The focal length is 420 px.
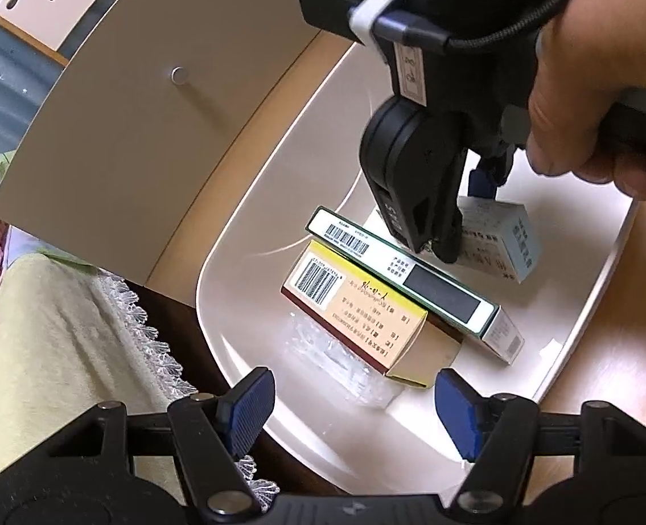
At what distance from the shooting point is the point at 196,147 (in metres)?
0.412

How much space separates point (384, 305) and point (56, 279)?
605 millimetres

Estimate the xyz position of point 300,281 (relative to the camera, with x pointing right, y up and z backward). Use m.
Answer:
(-0.016, -0.013, -0.293)

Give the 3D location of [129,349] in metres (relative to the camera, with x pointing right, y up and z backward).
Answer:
(-0.298, -0.130, -0.596)

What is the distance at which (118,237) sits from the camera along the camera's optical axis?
1.310 feet

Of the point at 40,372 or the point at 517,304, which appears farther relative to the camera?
the point at 40,372

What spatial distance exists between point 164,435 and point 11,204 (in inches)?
13.90

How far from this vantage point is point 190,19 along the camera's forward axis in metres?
0.349

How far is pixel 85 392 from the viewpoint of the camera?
38.7 cm

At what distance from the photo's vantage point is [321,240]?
0.282 m

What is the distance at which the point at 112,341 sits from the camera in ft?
1.889

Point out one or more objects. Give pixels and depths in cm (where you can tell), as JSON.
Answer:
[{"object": "small round metal stud", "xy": [179, 73], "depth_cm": 36.7}, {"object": "white lace fringe", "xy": [149, 333]}, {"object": "beige curved panel", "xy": [139, 95], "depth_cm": 35.5}, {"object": "yellow-green bedspread", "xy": [14, 363], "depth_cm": 36.7}]

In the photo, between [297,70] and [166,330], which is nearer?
[297,70]

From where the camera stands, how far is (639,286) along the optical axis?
0.221 m

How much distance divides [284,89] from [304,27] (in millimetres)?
76

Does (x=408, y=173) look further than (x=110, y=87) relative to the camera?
No

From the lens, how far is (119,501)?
0.056m

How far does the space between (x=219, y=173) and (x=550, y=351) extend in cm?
36.0
